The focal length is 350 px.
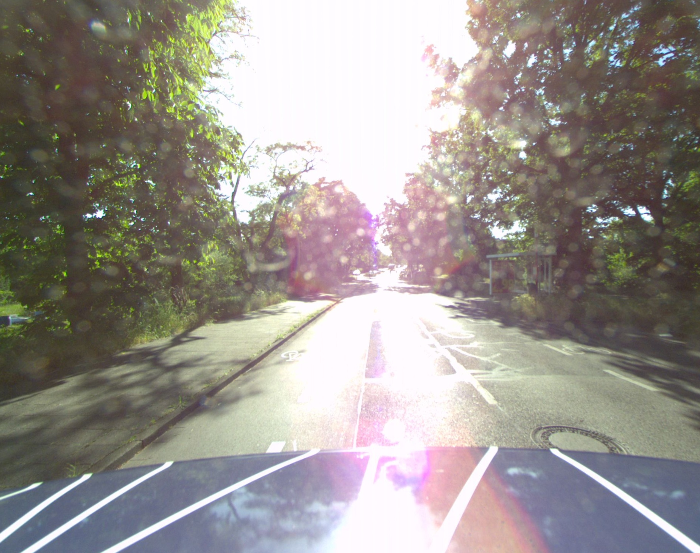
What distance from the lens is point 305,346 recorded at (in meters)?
8.32

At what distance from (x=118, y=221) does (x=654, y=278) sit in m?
24.3

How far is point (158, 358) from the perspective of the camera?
6978 millimetres

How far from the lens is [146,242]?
37.2 feet

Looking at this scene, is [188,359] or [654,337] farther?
[654,337]

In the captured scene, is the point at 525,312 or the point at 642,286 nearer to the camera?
the point at 525,312

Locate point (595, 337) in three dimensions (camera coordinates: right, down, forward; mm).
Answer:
(6364, 1567, 8420)

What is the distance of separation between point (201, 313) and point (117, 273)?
2.39 meters

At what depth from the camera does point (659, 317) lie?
839 centimetres

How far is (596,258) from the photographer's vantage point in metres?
29.4

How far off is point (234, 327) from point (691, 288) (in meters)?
23.0

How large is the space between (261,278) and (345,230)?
2024 centimetres

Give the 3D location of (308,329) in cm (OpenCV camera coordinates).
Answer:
(-119, 162, 1078)

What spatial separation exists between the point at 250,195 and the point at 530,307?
21566mm

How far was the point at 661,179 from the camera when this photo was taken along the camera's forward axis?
536 inches

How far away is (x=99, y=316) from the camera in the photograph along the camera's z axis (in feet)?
26.2

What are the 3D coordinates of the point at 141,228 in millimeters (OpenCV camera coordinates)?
(-6123, -1424, 10862)

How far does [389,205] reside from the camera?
46.7 meters

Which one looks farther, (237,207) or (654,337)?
(237,207)

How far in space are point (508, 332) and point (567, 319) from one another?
2052 millimetres

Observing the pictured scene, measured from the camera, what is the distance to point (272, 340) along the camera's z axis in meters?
8.74

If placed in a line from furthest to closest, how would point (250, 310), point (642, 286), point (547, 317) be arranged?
point (642, 286) → point (250, 310) → point (547, 317)

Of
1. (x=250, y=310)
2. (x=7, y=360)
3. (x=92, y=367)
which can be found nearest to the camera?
(x=7, y=360)
